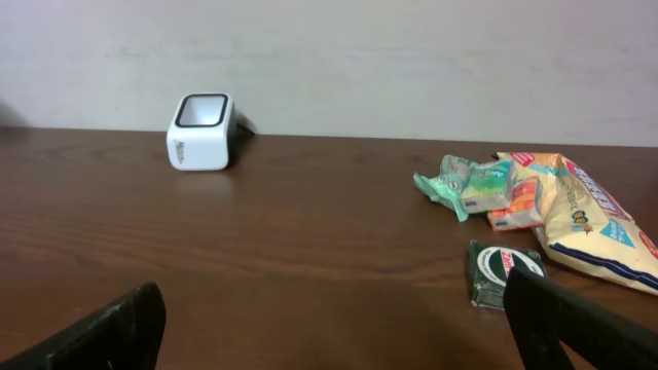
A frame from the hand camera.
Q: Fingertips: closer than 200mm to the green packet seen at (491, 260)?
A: No
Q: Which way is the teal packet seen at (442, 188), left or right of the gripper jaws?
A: Right, no doubt.
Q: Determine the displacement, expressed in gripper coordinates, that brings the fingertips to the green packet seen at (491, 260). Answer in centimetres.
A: Go 15.6cm right, 12.6cm down and 18.5cm forward.
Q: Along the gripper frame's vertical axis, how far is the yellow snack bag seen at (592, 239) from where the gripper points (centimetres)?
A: Shift 10.0cm down.
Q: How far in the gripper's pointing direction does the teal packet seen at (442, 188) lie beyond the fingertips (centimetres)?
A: Roughly 30.7cm.
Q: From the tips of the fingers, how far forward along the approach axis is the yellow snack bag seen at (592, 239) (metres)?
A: About 0.182m, forward only.
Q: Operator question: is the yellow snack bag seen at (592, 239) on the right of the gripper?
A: Yes
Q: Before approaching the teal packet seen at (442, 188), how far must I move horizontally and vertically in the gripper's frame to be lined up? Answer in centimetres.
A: Move the gripper 14.4cm right and 10.8cm down.
